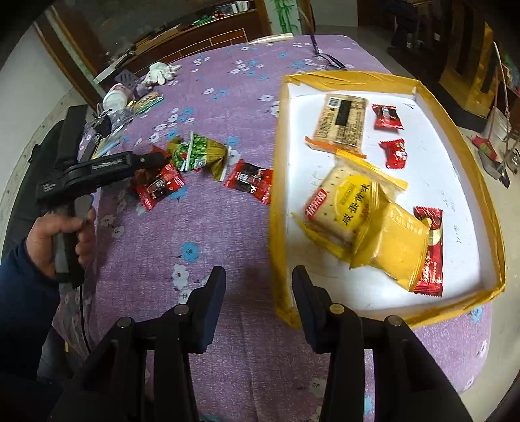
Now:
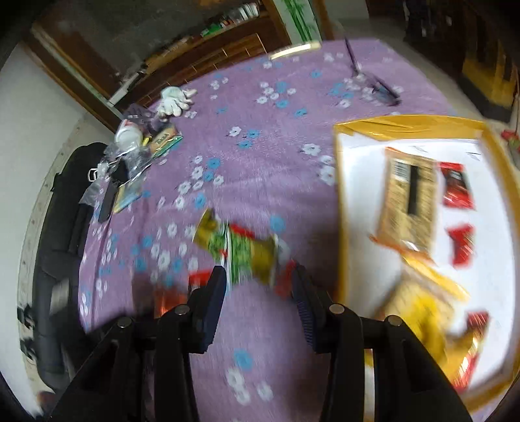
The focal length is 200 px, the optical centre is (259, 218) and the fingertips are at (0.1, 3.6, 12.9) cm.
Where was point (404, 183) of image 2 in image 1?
[335, 109]
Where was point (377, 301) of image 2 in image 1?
[313, 183]
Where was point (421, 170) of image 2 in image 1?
[353, 103]
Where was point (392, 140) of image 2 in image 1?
[333, 90]
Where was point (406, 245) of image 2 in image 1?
[334, 142]
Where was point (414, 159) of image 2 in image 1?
[347, 97]
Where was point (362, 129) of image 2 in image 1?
[307, 80]
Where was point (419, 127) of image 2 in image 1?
[355, 80]
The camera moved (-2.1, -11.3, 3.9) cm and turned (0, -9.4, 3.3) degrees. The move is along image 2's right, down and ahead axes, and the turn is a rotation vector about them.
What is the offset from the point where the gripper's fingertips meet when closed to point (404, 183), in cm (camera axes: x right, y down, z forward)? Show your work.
Match in image 1: (335, 109)
Lens distortion: too large to triangulate
Depth by eye ≈ 15.9 cm
Right of the camera ≈ 14.6 cm
Down from the camera ≈ -3.5 cm
From the fingertips = (right, down, depth) - fingertips = (14.6, -3.5, 15.9) - (0.1, 3.6, 12.9) = (14.5, -7.1, 3.0) cm
Between the fingers? no
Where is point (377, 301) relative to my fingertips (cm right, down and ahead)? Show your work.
Match in image 1: (313, 183)
Lens distortion: too large to triangulate
Depth by eye ≈ 14.9 cm
Right of the camera ≈ 10.9 cm
Down from the camera ≈ 7.6 cm
From the fingertips = (right, down, depth) - fingertips = (10.9, 7.6, 14.9) - (0.1, 3.6, 12.9) = (10.8, 4.0, 2.0) cm
Between the fingers? no
